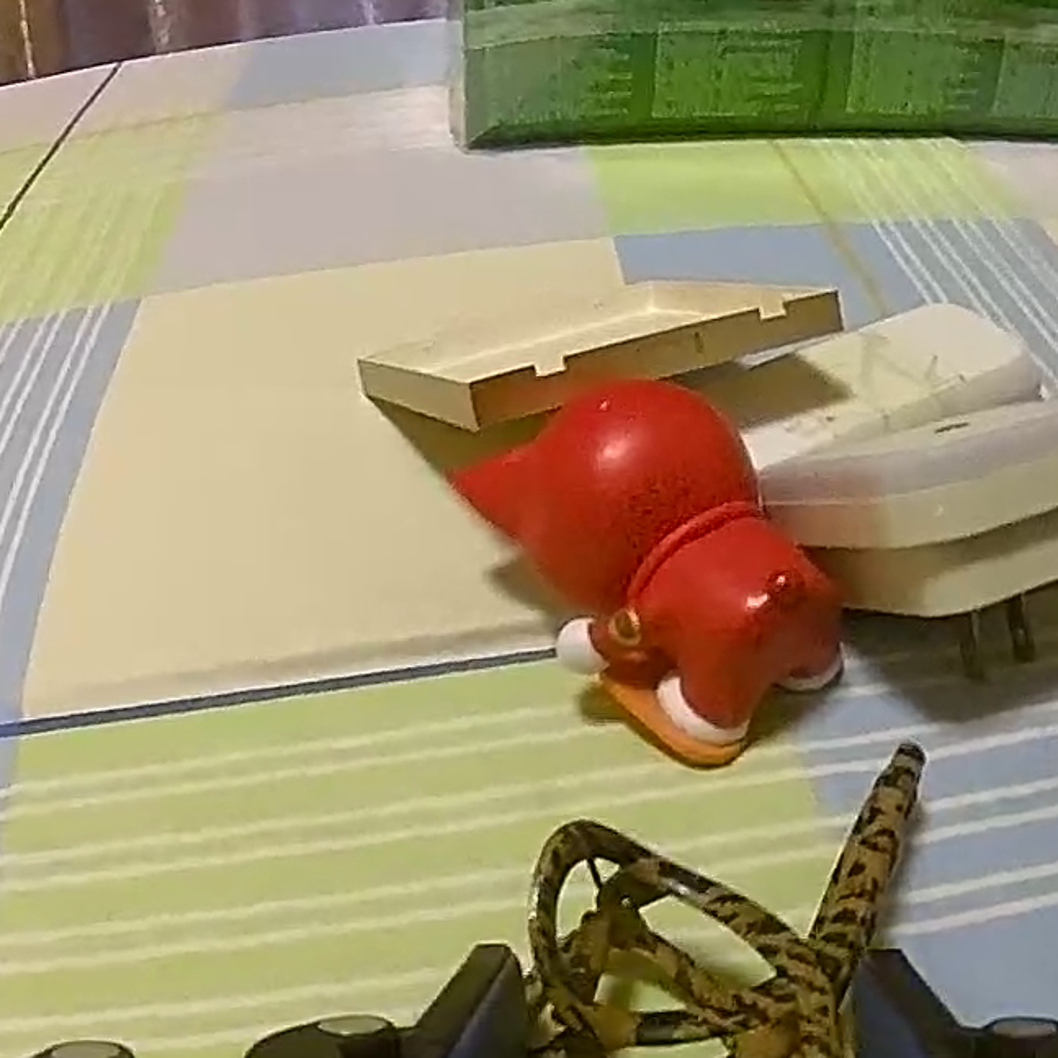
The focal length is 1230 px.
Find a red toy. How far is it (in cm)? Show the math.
Position in the image: (638, 497)
Endpoints: (562, 408), (754, 712)
Span in the image = sqrt((754 - 562)^2 + (712 - 408)^2) = 360 px
True span: about 6.5 cm
Distance from the camera = focal length * true span / span in the image = 1230 * 6.5 / 360 = 22.2 cm
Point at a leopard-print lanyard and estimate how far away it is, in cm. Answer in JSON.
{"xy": [784, 1022], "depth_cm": 15.3}
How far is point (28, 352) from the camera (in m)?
0.31
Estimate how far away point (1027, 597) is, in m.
0.25
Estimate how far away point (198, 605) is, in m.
0.24
